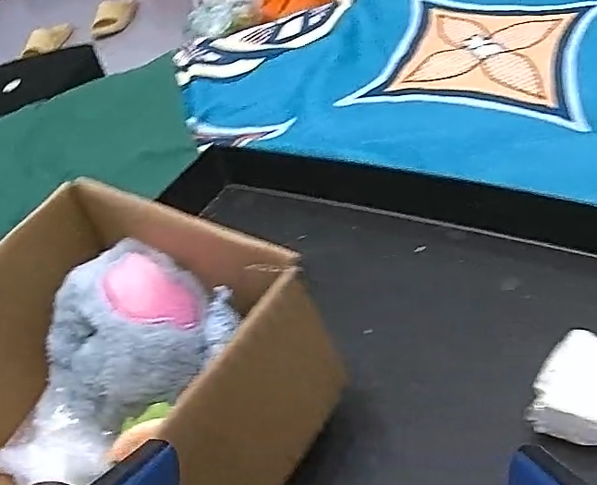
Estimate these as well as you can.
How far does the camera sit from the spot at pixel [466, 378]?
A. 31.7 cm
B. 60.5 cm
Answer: A
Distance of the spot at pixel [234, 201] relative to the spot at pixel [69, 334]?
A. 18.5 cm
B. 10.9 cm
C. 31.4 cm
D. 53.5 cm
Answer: A
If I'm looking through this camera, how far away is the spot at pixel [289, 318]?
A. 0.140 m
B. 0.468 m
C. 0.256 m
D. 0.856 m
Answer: C
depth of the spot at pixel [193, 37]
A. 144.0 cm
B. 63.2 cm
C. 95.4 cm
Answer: A
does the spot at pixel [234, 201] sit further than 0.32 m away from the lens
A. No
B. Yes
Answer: B
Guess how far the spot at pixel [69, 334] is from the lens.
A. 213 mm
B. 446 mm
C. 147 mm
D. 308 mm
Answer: D
